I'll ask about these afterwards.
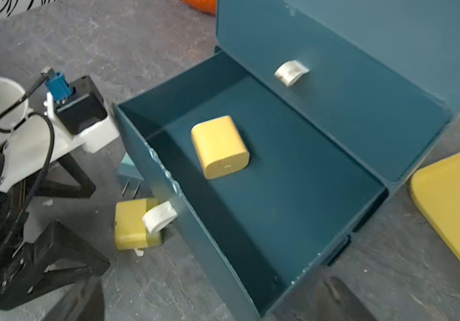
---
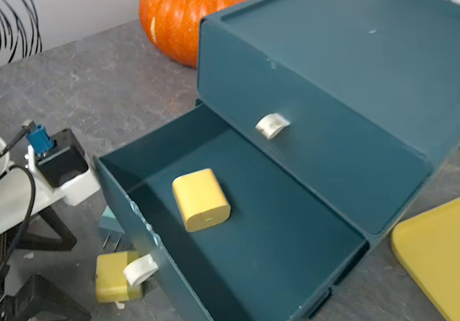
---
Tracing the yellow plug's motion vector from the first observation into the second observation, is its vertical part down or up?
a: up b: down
b
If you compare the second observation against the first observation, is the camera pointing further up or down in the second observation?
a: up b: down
a
